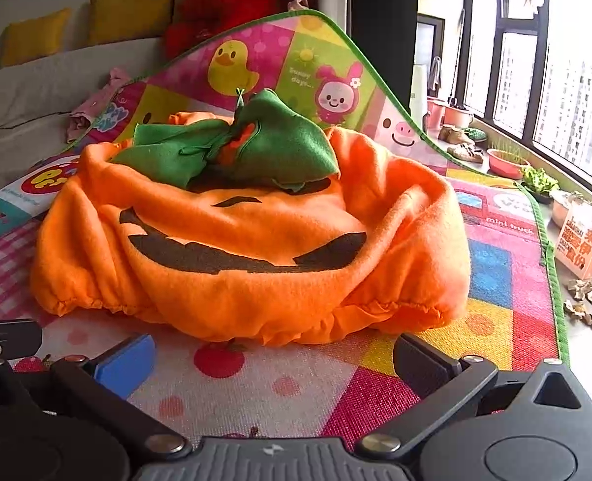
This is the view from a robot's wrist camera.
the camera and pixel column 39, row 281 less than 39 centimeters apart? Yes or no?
yes
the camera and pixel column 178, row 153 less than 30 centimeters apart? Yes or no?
no
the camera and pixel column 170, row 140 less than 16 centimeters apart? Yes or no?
no
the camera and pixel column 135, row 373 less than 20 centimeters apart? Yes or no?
yes
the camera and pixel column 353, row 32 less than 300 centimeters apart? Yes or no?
yes
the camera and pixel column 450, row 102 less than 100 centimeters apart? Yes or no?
no
